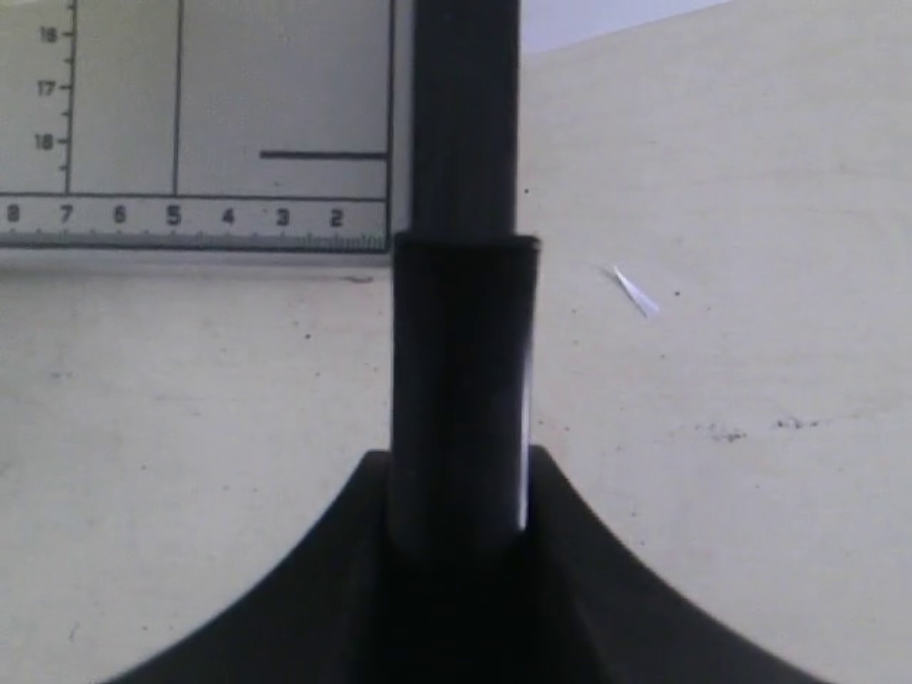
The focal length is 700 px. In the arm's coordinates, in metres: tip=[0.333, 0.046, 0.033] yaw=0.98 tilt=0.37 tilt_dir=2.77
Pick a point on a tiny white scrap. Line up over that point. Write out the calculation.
Tiny white scrap: at (633, 294)
Where the gripper would land: (450, 497)
Gap right in the image: about 0.039 m
Gap up in the image: about 0.037 m
Image right, in the arm's axes = (cos(yaw), sin(yaw)) = (cos(0.98), sin(0.98)) = (0.557, 0.830)
Image up, in the arm's axes = (-sin(yaw), cos(yaw)) = (-0.830, 0.557)
Move = gap right * image right + gap up * image up = 0.039 * (0.557, 0.830) + 0.037 * (-0.830, 0.557) = (-0.009, 0.053) m
Target = tip + move = (0.333, 0.046) + (-0.009, 0.053) = (0.324, 0.099) m
Distance to move = sqrt((-0.009)^2 + 0.053^2) = 0.054 m
Lined up to begin with (within 0.02 m)? 0.054 >= 0.02, so no
